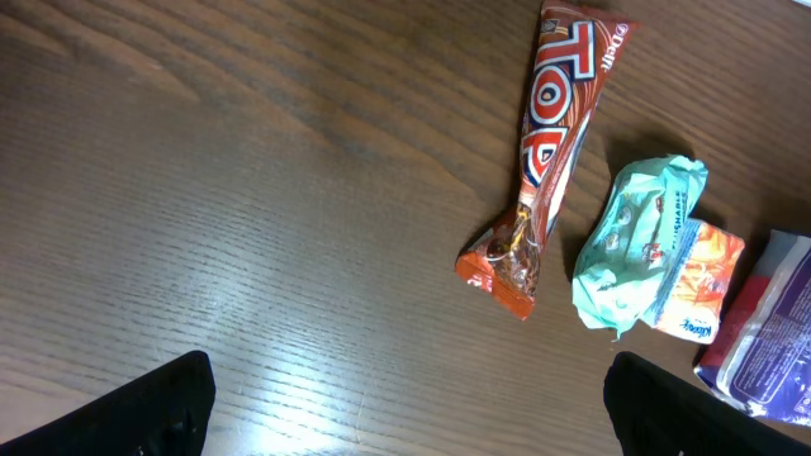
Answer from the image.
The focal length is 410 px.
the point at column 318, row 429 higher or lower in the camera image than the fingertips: Lower
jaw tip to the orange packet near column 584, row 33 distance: 20.4 centimetres
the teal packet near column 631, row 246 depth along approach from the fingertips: 14.6 centimetres
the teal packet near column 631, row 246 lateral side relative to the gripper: Right
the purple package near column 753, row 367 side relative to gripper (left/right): Right
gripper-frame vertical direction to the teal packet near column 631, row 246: Down
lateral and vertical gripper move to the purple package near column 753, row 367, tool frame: Right 22.8 centimetres, then down 12.9 centimetres
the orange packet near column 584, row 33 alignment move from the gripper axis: Right 9.3 centimetres, then up 7.0 centimetres
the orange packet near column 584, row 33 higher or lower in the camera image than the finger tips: Higher
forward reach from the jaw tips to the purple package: 13.1 centimetres
